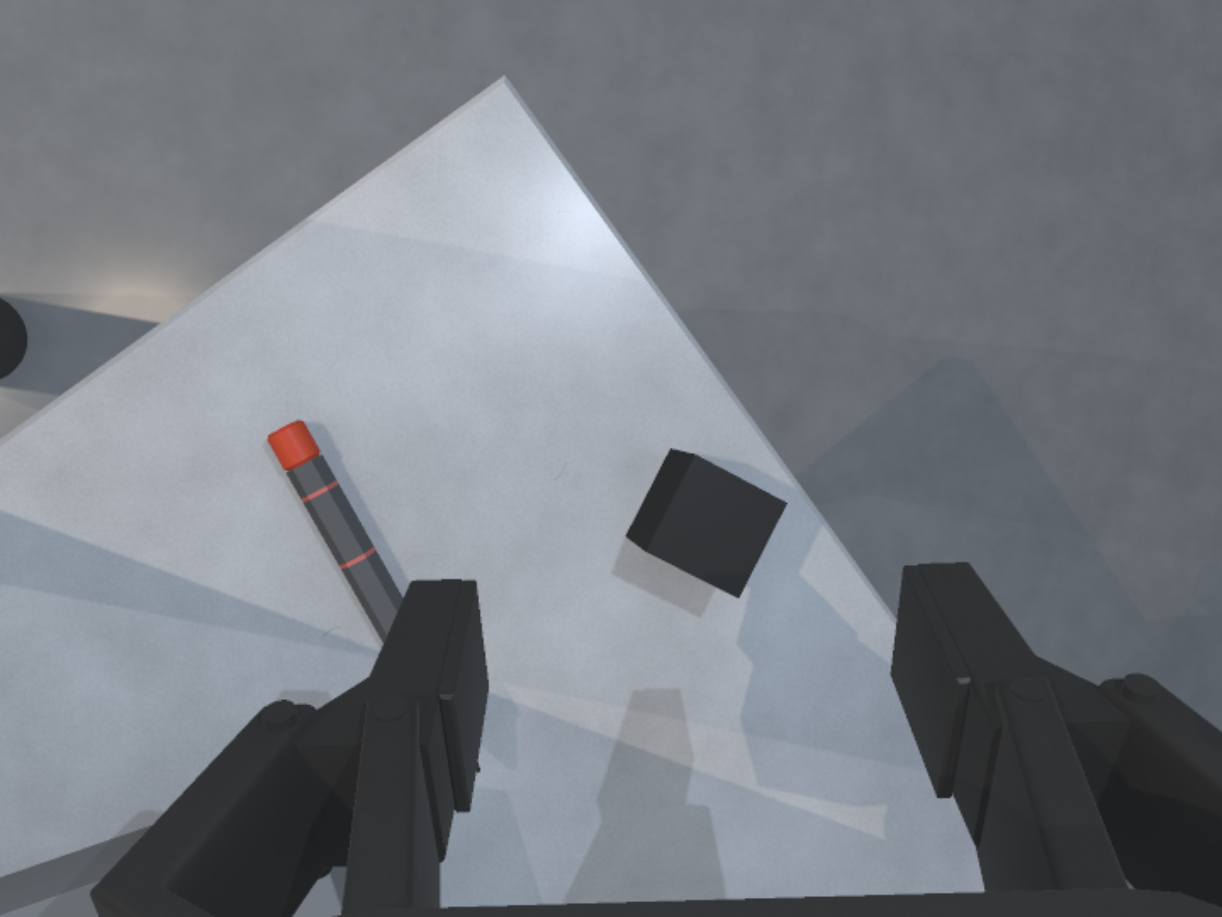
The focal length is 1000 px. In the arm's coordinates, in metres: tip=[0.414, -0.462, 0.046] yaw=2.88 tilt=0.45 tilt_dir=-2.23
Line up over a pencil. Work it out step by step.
Pencil: at (338, 525)
Where the gripper would land: (582, 529)
Error right in the picture: about -0.068 m
Error up in the picture: about 0.008 m
Picture right, in the arm's axes = (cos(yaw), sin(yaw)) = (cos(2.88), sin(2.88)) = (-0.966, 0.259)
Picture up, in the arm's axes = (-sin(yaw), cos(yaw)) = (-0.259, -0.966)
Move = error right * picture right + error up * picture up = -0.068 * (-0.966, 0.259) + 0.008 * (-0.259, -0.966) = (0.064, -0.025) m
Target = tip + move = (0.414, -0.462) + (0.064, -0.025) = (0.478, -0.487) m
Length of the move = sqrt(0.064^2 + (-0.025)^2) = 0.069 m
Already lined up (within 0.02 m)? 0.069 >= 0.02, so no
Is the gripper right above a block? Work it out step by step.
Block: at (705, 522)
Where the gripper would land: (582, 529)
Error right in the picture: about 0.029 m
Error up in the picture: about 0.005 m
Picture right, in the arm's axes = (cos(yaw), sin(yaw)) = (cos(2.88), sin(2.88)) = (-0.966, 0.259)
Picture up, in the arm's axes = (-sin(yaw), cos(yaw)) = (-0.259, -0.966)
Move = error right * picture right + error up * picture up = 0.029 * (-0.966, 0.259) + 0.005 * (-0.259, -0.966) = (-0.029, 0.003) m
Target = tip + move = (0.414, -0.462) + (-0.029, 0.003) = (0.385, -0.459) m
Length of the move = sqrt((-0.029)^2 + 0.003^2) = 0.029 m
Lined up (within 0.02 m)? 0.029 >= 0.02, so no
